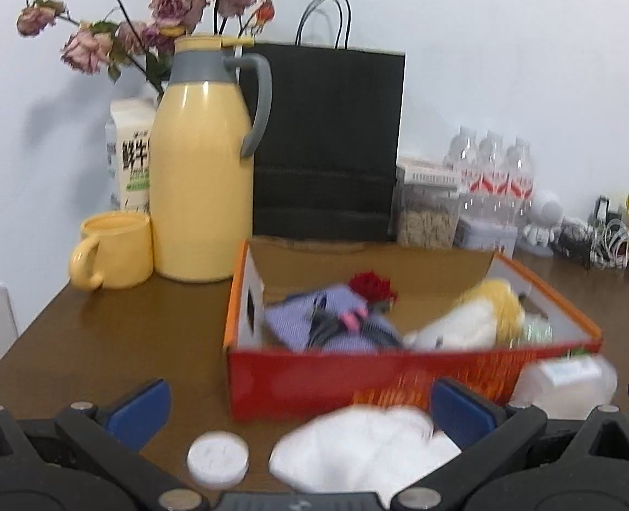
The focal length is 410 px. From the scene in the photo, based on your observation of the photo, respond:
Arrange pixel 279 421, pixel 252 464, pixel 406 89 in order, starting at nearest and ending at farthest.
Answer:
pixel 252 464, pixel 279 421, pixel 406 89

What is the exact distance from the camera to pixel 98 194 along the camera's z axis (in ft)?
2.323

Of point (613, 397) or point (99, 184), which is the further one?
point (99, 184)

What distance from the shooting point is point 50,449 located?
0.075 m

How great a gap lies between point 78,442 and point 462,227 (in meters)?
0.697

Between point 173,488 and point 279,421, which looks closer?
point 173,488

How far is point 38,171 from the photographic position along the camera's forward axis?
0.676 metres

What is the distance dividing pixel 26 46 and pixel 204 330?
0.702 metres

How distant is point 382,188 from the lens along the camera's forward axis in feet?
2.096

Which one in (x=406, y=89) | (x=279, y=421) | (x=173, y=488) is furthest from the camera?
(x=406, y=89)

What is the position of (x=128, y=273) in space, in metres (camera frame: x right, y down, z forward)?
(-0.233, 0.020, 0.476)

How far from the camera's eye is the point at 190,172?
1.523ft

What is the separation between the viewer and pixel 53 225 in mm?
717

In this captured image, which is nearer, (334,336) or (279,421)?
(279,421)

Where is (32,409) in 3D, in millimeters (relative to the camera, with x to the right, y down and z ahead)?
(-231, 124, 259)

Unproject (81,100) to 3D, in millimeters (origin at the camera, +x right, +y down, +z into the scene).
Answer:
(-435, -300, 643)

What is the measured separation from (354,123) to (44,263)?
68.7cm

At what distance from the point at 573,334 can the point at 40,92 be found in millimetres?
929

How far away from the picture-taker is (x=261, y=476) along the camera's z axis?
0.785 ft

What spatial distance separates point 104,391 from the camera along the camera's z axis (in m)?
0.299

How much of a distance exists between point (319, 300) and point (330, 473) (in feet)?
0.620

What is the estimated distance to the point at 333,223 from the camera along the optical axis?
65.1 centimetres

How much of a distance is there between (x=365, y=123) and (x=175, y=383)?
1.521ft
